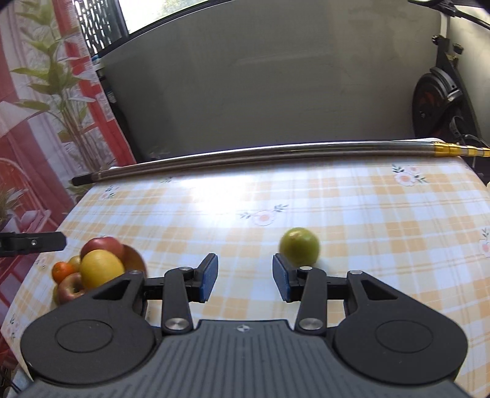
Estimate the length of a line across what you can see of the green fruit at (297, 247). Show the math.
Actual size ≈ 4.4 cm
Edges: (278, 247), (320, 247)
Apparent size = 320 − 278 = 42 px
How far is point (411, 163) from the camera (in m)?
0.33
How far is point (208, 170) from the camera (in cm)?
45.3
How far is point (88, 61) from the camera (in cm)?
69.3
